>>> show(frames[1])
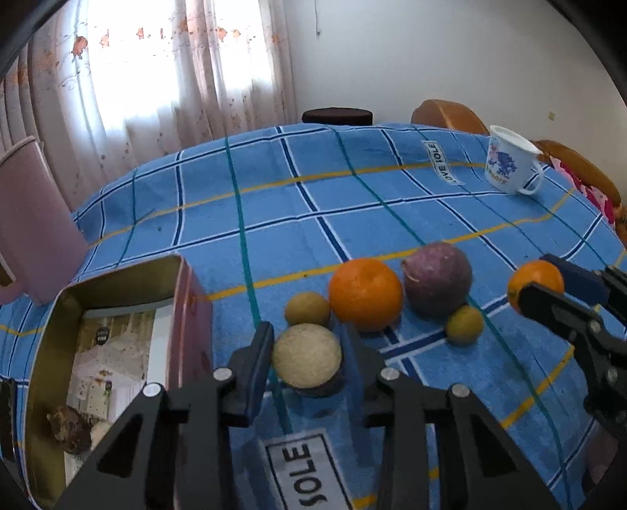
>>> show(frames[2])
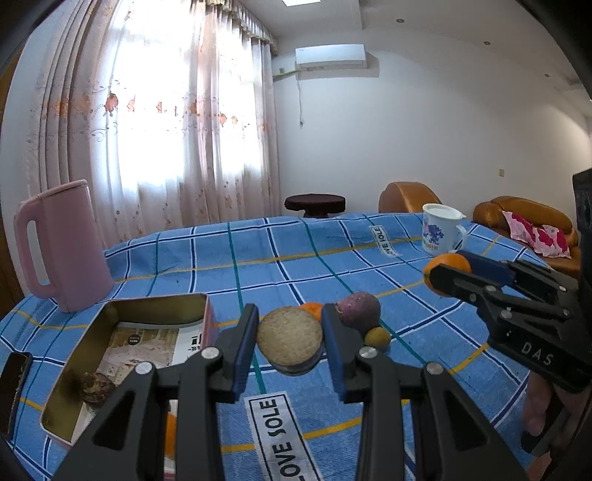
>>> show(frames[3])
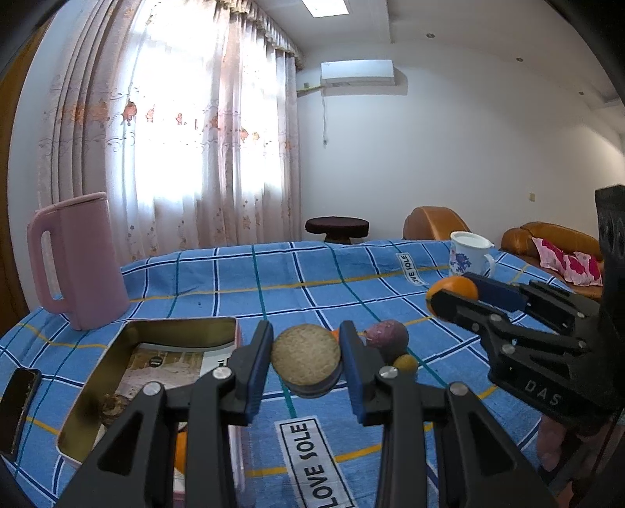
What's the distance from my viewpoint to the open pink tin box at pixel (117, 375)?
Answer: The range from the camera to the open pink tin box at pixel (117, 375) is 180mm.
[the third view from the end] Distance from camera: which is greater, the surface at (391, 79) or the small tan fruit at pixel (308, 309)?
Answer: In terms of distance to the camera, between the surface at (391, 79) and the small tan fruit at pixel (308, 309) the larger belongs to the surface at (391, 79).
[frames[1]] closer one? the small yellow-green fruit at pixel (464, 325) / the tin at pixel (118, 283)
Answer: Of the small yellow-green fruit at pixel (464, 325) and the tin at pixel (118, 283), the one in front from the camera's view is the small yellow-green fruit.
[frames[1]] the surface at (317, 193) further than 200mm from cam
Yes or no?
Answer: yes
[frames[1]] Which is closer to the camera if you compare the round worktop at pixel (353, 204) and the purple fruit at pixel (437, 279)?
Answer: Of the round worktop at pixel (353, 204) and the purple fruit at pixel (437, 279), nearest the camera position is the purple fruit.
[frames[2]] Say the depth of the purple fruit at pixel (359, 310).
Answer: By my estimate, the purple fruit at pixel (359, 310) is 220mm from the camera.
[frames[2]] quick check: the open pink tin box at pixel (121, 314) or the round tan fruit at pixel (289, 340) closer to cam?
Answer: Of the open pink tin box at pixel (121, 314) and the round tan fruit at pixel (289, 340), the shallower in depth is the round tan fruit.
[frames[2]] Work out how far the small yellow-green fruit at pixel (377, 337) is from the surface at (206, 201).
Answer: distance from the small yellow-green fruit at pixel (377, 337) to the surface at (206, 201) is roughly 1495mm
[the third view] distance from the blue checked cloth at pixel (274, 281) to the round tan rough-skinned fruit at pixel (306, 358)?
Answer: The vector from the blue checked cloth at pixel (274, 281) to the round tan rough-skinned fruit at pixel (306, 358) has a length of 335mm.
